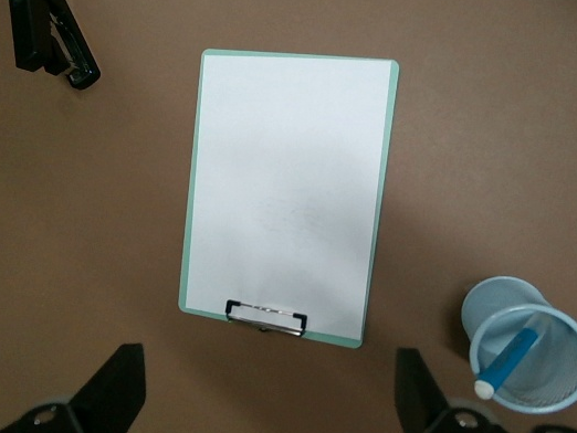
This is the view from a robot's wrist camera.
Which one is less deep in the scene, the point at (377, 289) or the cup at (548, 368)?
The cup at (548, 368).
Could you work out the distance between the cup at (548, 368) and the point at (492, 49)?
Around 30.1 cm.
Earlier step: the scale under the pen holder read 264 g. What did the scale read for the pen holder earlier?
264 g
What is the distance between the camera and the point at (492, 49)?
Around 40.5 cm.
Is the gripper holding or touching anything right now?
No, nothing
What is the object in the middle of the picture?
A clipboard-style whiteboard
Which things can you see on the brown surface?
Clipboard-style whiteboard, blue cup, marker, black stapler-like object
